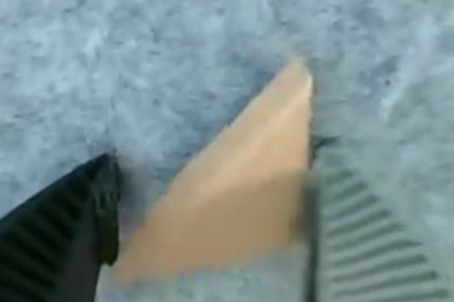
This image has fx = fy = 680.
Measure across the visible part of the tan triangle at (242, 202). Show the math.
Physical span ≈ 2.3 cm
Edge pixels: (196, 156), (286, 246)
Span in pixels = √((286 − 196)² + (246 − 156)²) = 127 px
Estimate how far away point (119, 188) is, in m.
0.116
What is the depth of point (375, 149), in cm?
12.0
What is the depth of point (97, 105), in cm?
10.9
